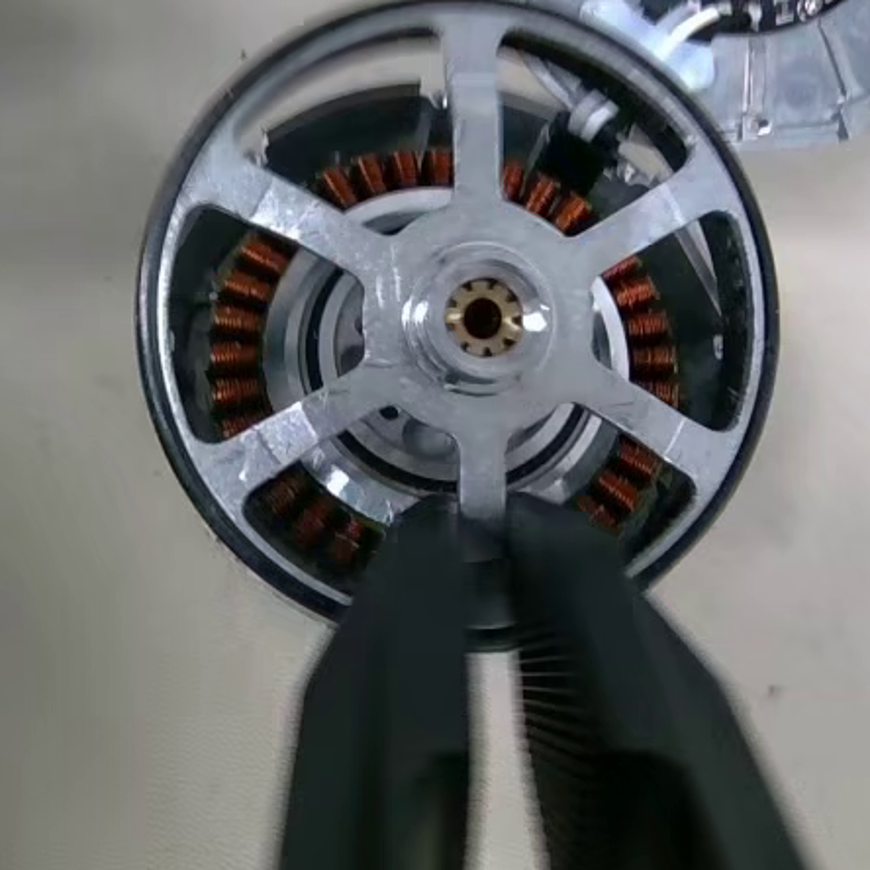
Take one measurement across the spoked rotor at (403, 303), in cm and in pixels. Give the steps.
True size: about 8.1 cm
Opposite edges: (139, 332), (770, 264)
Apparent size = sqrt((770 - 139)^2 + (332 - 264)^2) = 635 px
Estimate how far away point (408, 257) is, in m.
0.089
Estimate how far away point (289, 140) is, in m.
0.105
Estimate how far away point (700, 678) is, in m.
0.068
